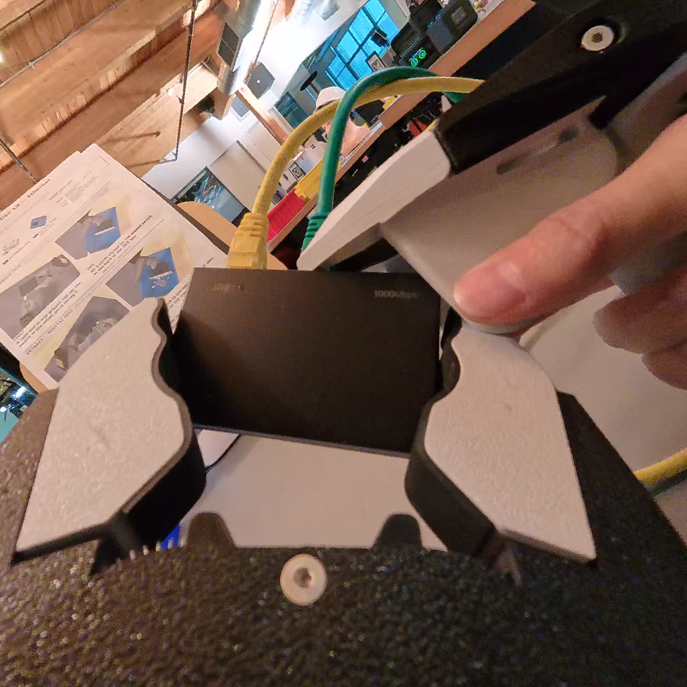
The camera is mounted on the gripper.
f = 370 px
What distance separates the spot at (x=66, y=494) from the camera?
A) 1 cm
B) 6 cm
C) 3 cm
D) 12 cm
B) 6 cm
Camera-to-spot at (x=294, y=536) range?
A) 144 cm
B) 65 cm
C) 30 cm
C) 30 cm
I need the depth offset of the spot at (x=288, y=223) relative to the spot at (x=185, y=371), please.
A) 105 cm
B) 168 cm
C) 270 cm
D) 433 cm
B) 168 cm
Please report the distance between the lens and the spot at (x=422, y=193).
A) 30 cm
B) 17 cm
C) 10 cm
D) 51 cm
C) 10 cm
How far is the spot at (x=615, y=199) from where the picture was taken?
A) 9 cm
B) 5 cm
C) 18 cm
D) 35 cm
A) 9 cm
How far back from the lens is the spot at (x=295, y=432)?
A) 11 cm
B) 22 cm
A) 11 cm
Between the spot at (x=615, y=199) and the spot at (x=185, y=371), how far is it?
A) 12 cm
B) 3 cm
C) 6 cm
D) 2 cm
A) 12 cm
